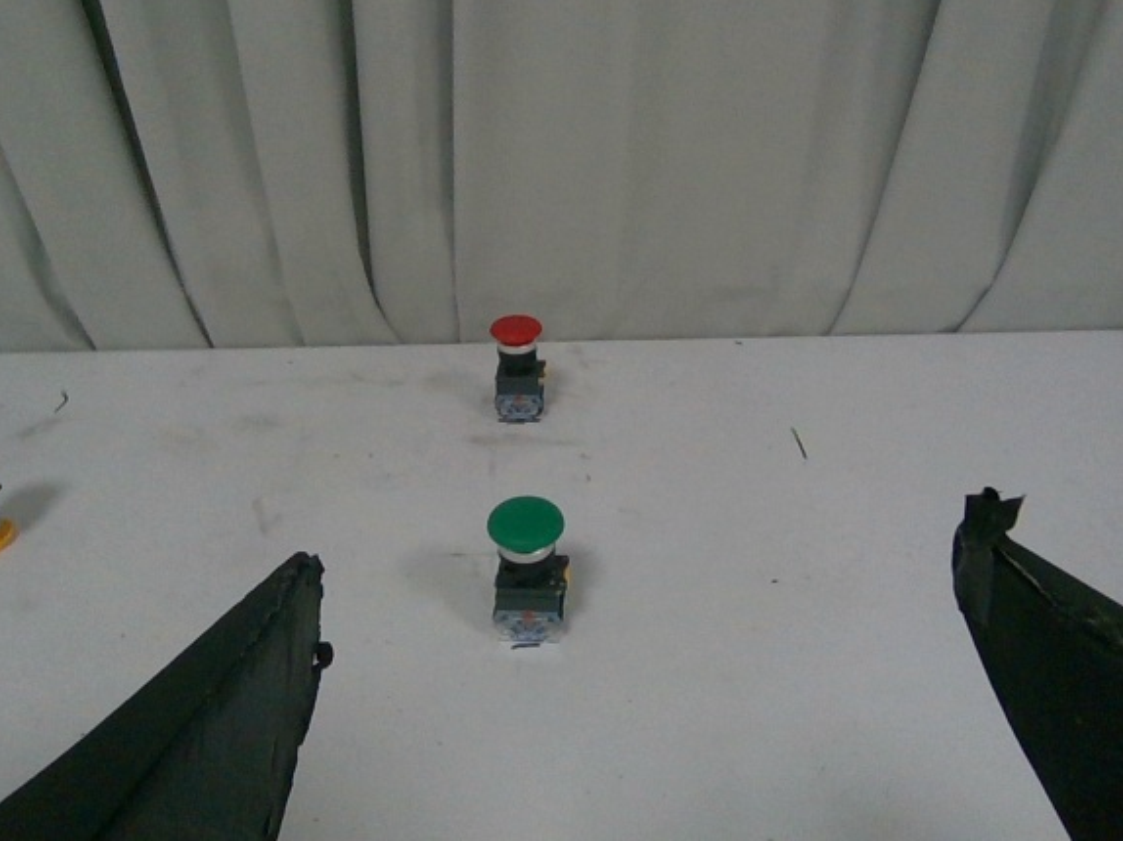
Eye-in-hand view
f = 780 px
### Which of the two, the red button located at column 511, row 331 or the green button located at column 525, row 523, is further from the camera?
The red button.

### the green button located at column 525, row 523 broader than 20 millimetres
Yes.

